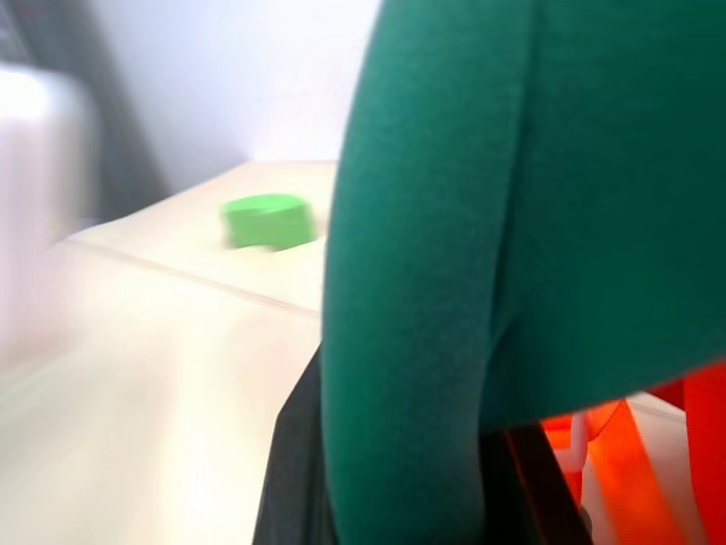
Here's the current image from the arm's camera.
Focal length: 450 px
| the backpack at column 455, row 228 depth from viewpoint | 5.1 cm |
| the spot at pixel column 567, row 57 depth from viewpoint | 4.8 cm |
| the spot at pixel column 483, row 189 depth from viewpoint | 5.1 cm |
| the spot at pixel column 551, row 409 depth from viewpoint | 6.6 cm |
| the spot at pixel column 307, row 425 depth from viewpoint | 6.5 cm |
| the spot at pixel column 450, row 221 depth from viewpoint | 5.1 cm |
